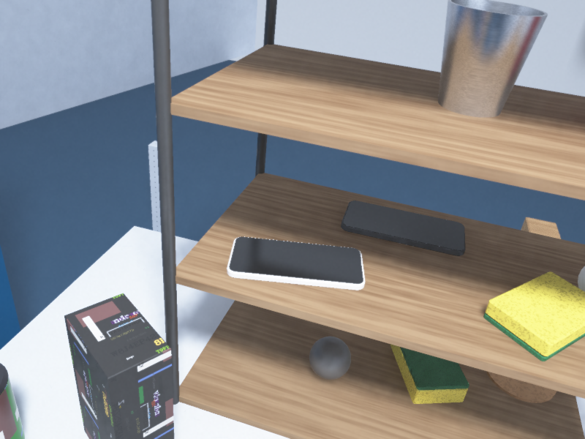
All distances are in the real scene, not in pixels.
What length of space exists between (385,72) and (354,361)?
0.397 metres

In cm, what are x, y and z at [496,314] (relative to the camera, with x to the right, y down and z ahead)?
(21.0, 9.7, 52.8)

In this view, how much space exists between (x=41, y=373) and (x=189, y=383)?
195 millimetres

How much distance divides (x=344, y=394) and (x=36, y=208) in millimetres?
2118

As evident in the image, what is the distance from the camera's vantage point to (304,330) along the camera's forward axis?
0.779 metres

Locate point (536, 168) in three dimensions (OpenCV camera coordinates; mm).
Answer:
(193, -40, 408)

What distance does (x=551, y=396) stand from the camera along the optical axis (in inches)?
27.89

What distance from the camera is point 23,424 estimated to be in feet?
2.008

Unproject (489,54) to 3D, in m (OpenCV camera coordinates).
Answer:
(0.179, -0.150, 0.468)

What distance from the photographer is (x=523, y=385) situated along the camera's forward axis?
72.1 centimetres

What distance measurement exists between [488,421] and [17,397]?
0.600 m

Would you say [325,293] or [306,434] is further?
[306,434]

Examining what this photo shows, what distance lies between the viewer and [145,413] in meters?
0.511

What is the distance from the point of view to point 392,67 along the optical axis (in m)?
0.644

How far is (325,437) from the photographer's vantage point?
62.4 centimetres

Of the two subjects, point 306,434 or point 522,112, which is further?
point 306,434

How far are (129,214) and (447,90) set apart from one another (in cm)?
210.4

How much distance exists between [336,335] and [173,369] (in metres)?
0.261

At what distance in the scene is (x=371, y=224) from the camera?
673mm

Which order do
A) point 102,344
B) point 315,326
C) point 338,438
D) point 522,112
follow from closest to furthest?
point 102,344, point 522,112, point 338,438, point 315,326

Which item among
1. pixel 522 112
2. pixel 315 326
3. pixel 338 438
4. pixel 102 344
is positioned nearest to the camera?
pixel 102 344

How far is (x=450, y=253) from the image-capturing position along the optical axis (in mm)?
641

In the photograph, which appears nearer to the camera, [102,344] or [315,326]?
[102,344]
